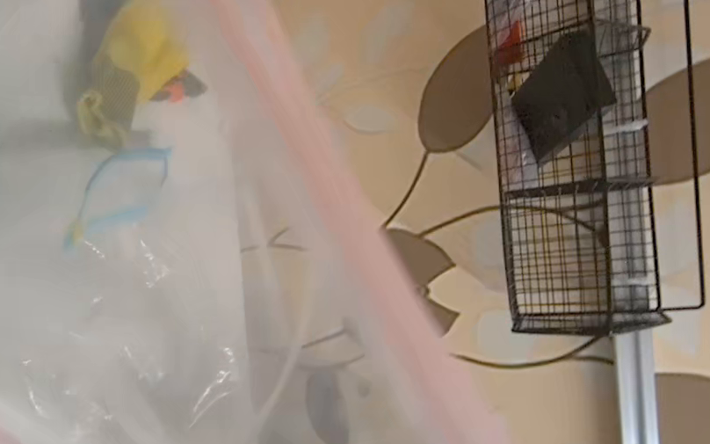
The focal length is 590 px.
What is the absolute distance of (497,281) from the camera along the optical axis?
2.511 feet

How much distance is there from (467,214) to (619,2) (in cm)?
23.4

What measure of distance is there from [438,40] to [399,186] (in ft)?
0.536

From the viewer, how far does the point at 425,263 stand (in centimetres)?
78.6

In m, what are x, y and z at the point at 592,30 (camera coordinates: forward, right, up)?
(0.574, 0.174, 0.140)

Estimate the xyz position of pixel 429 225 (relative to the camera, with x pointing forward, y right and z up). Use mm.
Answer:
(784, 79, -7)

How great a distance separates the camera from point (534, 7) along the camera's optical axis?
24.42 inches

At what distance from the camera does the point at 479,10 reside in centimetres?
77.3

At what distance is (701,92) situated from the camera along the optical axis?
2.358 feet

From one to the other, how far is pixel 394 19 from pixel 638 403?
0.475m

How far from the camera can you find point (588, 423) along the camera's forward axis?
0.738 metres

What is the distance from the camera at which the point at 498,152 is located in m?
0.666

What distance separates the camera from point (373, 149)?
2.631 feet

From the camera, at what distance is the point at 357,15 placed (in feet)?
2.657

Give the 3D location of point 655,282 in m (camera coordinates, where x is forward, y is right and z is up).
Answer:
(0.698, 0.273, -0.061)

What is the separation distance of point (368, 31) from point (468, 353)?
1.281 feet
